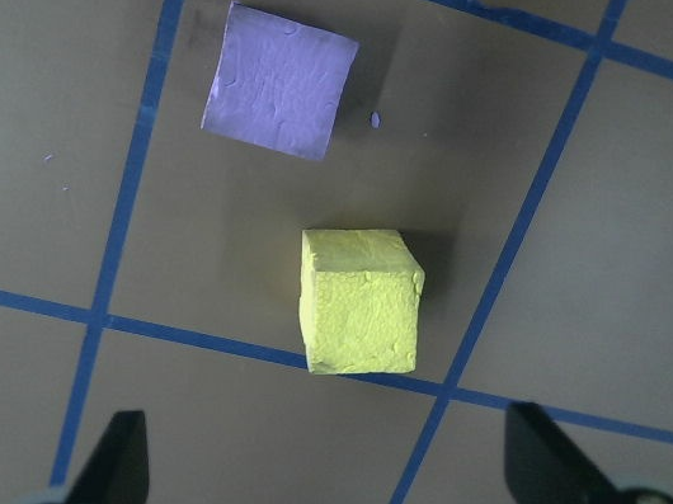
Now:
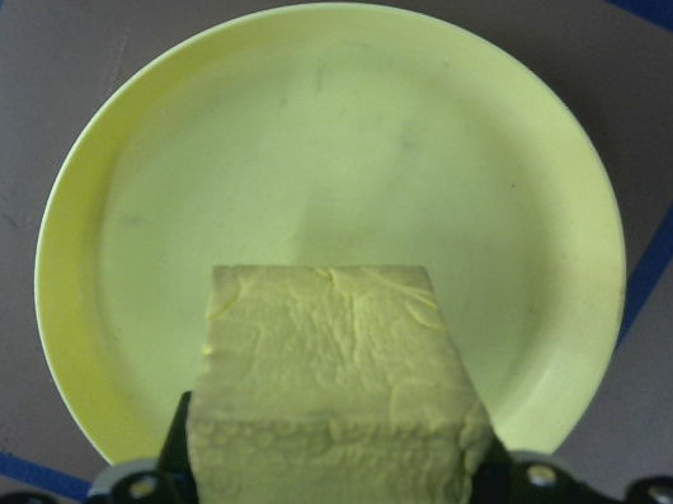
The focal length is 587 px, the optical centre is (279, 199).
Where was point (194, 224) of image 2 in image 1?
out of view
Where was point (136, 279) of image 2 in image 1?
out of view
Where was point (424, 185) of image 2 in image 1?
out of view
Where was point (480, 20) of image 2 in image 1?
out of view
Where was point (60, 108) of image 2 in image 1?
out of view
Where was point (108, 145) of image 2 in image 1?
out of view
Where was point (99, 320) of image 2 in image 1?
out of view
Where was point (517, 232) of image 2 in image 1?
out of view
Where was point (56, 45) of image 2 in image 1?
out of view
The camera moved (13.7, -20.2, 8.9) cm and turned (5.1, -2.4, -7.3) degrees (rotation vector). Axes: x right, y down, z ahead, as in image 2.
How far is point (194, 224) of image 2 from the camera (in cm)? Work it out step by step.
Match in image 1: out of view, so can't triangulate
Estimated depth ≈ 19.7 cm
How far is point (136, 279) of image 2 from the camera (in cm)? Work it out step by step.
Match in image 1: out of view, so can't triangulate
Estimated depth ≈ 20.0 cm
